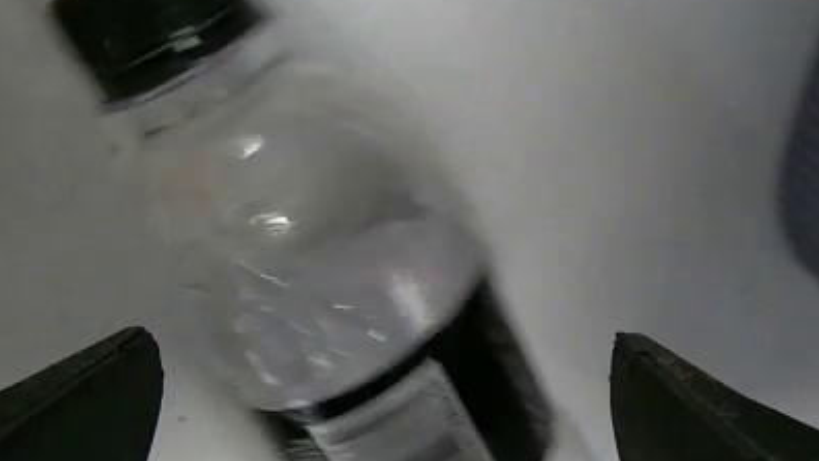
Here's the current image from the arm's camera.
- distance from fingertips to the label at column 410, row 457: 2.0 cm.
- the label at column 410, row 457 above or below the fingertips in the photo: Below.
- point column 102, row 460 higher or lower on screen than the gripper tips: Lower.
